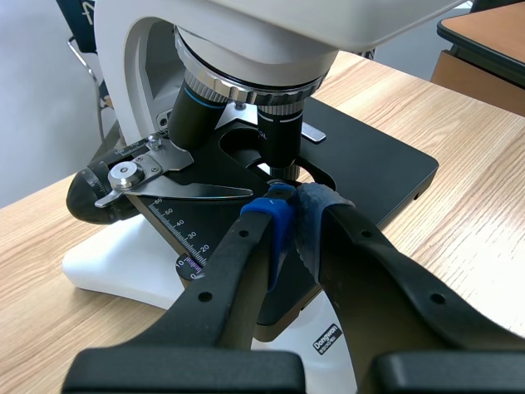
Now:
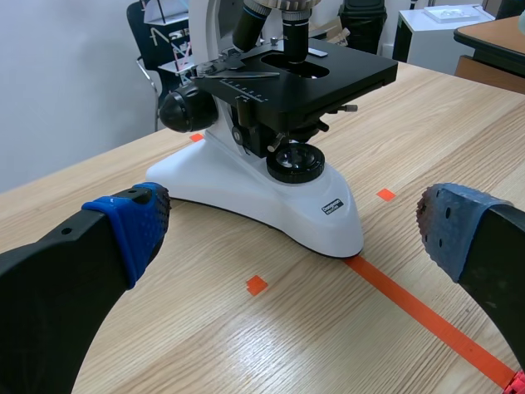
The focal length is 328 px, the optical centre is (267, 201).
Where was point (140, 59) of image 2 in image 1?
[73, 40]
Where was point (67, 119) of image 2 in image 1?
out of view
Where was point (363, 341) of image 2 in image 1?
out of view
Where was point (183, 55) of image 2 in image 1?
hidden
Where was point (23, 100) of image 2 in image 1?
out of view
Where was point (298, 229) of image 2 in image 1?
hidden
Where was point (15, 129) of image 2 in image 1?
out of view
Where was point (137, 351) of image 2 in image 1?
out of view
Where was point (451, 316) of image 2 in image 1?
out of view
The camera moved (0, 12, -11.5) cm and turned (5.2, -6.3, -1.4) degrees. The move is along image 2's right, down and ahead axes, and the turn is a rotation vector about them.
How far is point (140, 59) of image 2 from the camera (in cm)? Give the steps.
Match in image 1: (73, 40)
Lens distortion: small
With the camera's turn undone = (73, 40) rotated by (-5.2, 6.3, 1.4) degrees = (128, 79)
Shift in y = 79 − 59 = 20 px
Pixels from centre = 79 − 201 = -122 px
Depth = (focal length × move down − pixels from centre × move ahead) ÷ shift = (328 × 12 − (-122) × (-11.5)) ÷ 20 = (3936 − 1403) ÷ 20 = 2533 ÷ 20 = 126.7 cm
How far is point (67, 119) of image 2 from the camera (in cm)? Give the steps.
Match in image 1: out of view, so can't triangulate
Depth by eye ≈ 126.1 cm
